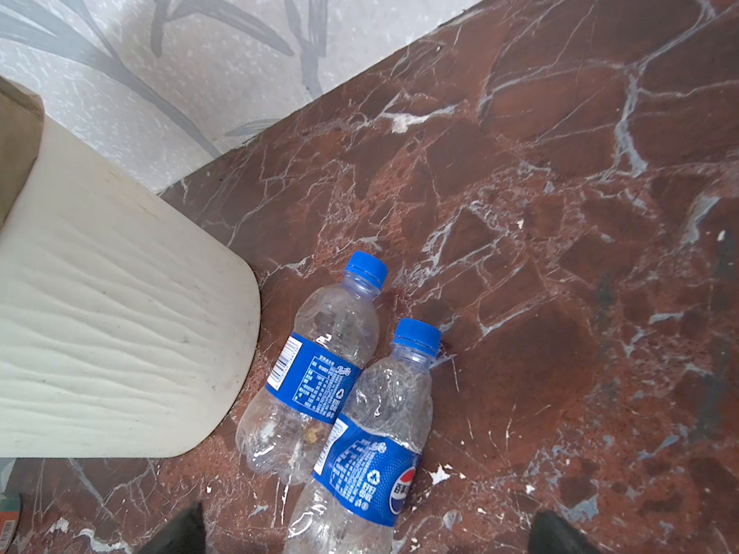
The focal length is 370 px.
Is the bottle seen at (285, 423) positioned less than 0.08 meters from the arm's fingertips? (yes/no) no
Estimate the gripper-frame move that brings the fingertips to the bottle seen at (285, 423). 0.047 meters left, 0.078 meters down, 0.123 meters forward
